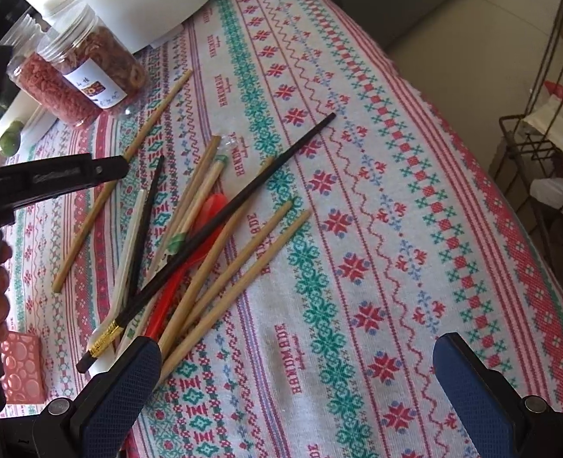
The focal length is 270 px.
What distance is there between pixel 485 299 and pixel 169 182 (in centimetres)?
22.9

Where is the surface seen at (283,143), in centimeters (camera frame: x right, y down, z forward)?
(0.1, -5.9, 21.5)

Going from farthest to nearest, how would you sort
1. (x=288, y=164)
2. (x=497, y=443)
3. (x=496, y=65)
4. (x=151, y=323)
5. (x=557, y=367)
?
(x=496, y=65)
(x=288, y=164)
(x=151, y=323)
(x=557, y=367)
(x=497, y=443)

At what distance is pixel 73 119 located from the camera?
28.6 centimetres

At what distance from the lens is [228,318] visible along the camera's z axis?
18.8 cm

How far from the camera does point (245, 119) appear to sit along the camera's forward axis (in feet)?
0.77

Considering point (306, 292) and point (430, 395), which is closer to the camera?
point (430, 395)

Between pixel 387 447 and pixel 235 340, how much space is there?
0.351 ft

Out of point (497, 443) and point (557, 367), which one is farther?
point (557, 367)

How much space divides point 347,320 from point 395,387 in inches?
1.79

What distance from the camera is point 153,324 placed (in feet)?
0.60

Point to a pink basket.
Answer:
[23, 366]

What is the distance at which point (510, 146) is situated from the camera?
0.880 feet

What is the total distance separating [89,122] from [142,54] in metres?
0.10

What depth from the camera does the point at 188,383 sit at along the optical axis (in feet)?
0.59

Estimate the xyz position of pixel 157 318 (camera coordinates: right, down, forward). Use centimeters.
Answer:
(-7.8, 5.5, 18.4)

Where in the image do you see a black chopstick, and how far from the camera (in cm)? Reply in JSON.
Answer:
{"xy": [229, 212], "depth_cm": 20.0}

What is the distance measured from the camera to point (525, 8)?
0.57 metres

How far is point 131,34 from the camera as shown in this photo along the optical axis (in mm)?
270

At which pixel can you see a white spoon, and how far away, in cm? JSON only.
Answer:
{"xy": [127, 251], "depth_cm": 22.0}
